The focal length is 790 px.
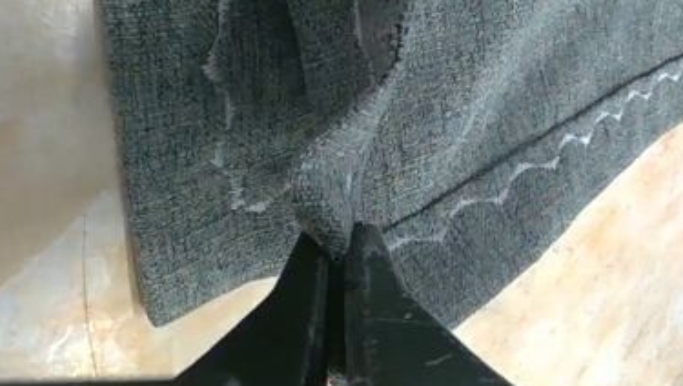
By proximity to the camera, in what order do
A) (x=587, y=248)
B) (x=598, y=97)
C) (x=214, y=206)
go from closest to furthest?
1. (x=214, y=206)
2. (x=598, y=97)
3. (x=587, y=248)

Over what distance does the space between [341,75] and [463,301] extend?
8.3 centimetres

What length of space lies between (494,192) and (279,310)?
120mm

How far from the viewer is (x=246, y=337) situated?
0.093 metres

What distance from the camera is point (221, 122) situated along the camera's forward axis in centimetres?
15.5

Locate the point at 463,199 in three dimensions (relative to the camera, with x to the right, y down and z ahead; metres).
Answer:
(0.031, 0.001, 0.204)

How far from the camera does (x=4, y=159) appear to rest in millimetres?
130

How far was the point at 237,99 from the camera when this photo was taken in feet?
0.507

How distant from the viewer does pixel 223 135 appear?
156 mm

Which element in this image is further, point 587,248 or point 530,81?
point 587,248

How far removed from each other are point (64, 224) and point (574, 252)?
20.3cm

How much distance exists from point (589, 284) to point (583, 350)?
0.042m

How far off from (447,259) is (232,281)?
0.059 m

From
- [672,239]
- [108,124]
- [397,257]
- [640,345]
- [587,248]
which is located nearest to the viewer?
[108,124]

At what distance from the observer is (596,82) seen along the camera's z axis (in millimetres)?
231

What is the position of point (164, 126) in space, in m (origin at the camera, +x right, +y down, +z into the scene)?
(-0.033, -0.013, 0.147)

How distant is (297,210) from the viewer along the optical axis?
0.439ft

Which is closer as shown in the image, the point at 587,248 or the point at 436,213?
the point at 436,213

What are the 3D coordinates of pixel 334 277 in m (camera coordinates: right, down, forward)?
(-0.001, 0.013, 0.119)

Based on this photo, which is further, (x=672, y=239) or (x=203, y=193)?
(x=672, y=239)

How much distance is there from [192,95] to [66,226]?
33mm

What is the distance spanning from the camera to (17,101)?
0.127 metres

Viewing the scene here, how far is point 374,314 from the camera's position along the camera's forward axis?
100 mm
